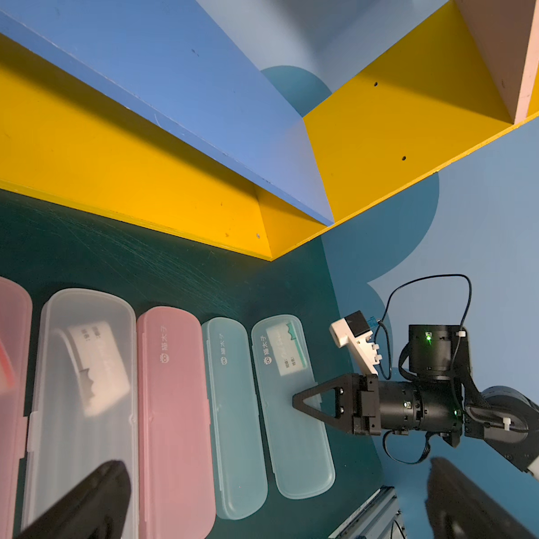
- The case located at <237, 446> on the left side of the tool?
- Yes
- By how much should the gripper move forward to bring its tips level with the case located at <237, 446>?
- About 7.0 inches.
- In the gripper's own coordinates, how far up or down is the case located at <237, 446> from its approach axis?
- Down: 8.8 inches.
